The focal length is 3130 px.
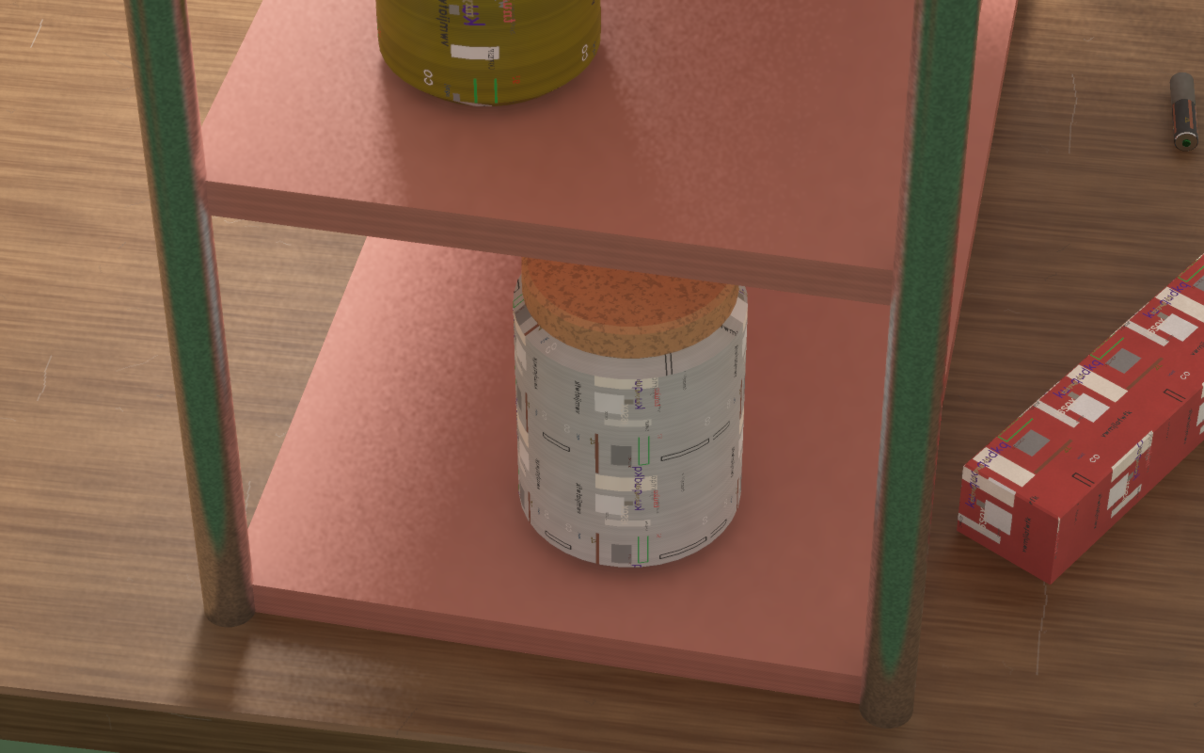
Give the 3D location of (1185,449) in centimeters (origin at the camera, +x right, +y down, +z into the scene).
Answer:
(22.8, 2.9, 122.5)

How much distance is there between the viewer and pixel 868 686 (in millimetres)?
1118

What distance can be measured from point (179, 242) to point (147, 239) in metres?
0.30

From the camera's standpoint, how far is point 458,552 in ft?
3.85

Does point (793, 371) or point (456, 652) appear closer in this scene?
point (456, 652)

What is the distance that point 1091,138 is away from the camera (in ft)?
4.52

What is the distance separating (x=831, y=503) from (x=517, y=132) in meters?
0.23

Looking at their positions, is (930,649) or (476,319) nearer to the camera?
(930,649)

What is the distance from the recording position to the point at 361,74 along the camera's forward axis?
107.2cm

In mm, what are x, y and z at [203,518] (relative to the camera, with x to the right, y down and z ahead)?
(-144, 51, 1127)

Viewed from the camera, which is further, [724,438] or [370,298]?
[370,298]

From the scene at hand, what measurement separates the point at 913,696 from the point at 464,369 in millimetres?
238

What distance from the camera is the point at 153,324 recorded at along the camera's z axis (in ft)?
4.23

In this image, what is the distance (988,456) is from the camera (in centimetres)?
117.8

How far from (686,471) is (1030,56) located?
378 millimetres

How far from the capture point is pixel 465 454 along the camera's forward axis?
1.21 meters

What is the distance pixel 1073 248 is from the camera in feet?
4.34

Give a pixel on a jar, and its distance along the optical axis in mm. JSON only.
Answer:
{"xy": [627, 409], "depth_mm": 1104}
